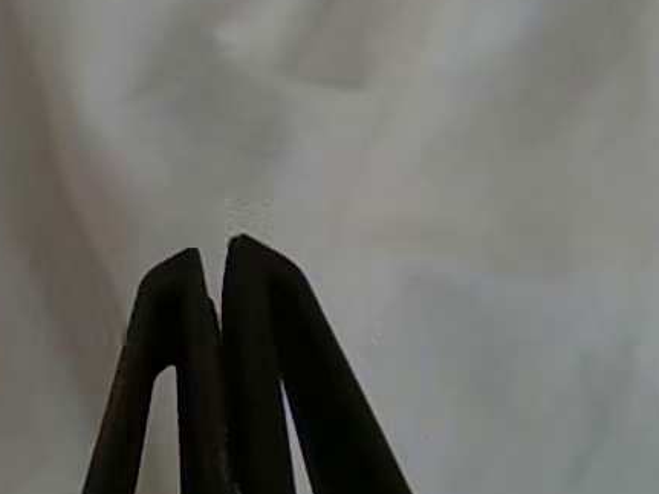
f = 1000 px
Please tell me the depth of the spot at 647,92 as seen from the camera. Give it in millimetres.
259 mm
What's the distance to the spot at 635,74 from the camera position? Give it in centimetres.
25.9 cm
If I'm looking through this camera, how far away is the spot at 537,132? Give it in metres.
0.241 m
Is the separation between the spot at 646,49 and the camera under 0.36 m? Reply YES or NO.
YES
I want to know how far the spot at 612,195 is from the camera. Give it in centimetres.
24.4 cm
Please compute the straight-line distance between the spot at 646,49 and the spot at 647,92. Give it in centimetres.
1.1 cm
